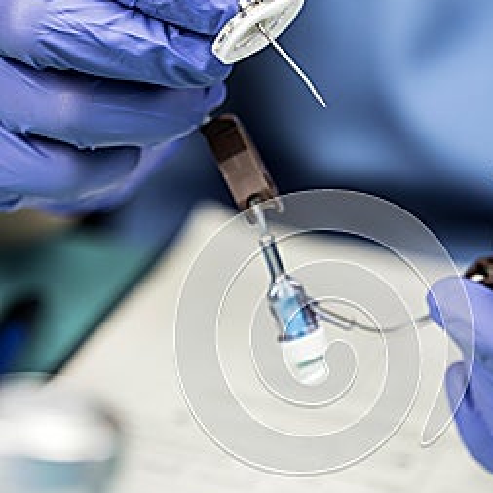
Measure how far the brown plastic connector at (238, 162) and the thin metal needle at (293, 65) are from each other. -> 3.6 centimetres.
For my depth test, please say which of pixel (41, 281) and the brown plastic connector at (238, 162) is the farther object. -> Pixel (41, 281).
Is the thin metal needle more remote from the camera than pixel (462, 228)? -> No.
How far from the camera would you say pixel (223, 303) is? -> 66.2 centimetres.
